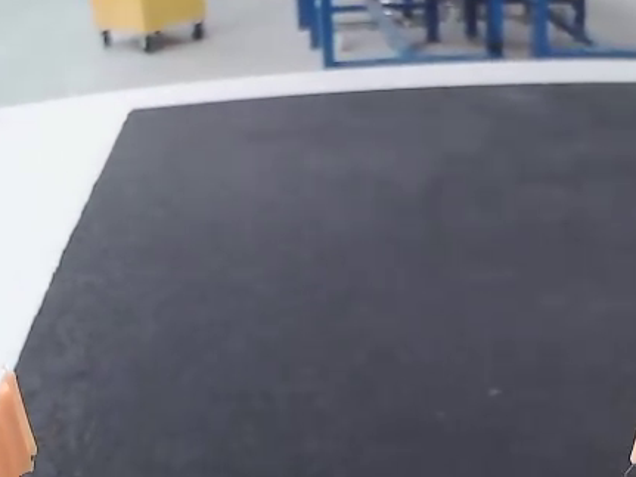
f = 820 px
### Out of the surface at (278, 146) and the surface at (263, 366), which one is the farther away?
(A) the surface at (263, 366)
(B) the surface at (278, 146)
(B) the surface at (278, 146)

### How much further from the lens than the surface at (250, 460) is the surface at (534, 170)?
(A) 50.6 centimetres
(B) 20.9 centimetres
(C) 32.6 centimetres
(C) 32.6 centimetres

### closest to cam between the surface at (269, 211) and the surface at (500, 310)?
(A) the surface at (500, 310)
(B) the surface at (269, 211)
(A) the surface at (500, 310)

### Find the distance between the surface at (84, 384) and the camera.
(A) 282.5 centimetres
(B) 154.2 centimetres
(C) 84.2 centimetres
(D) 46.0 centimetres
(D) 46.0 centimetres

### What's the length of the vector from the surface at (84, 384) to the surface at (263, 366)?
(A) 19.5 centimetres
(B) 35.3 centimetres
(C) 10.8 centimetres
(C) 10.8 centimetres

### Tell me how far it is between the surface at (269, 211) and the surface at (500, 310).
(A) 12.0 centimetres
(B) 23.1 centimetres
(B) 23.1 centimetres

### How far apart, point to point, are the surface at (250, 460) and the surface at (278, 146)?
(A) 97.6 centimetres
(B) 45.5 centimetres
(B) 45.5 centimetres

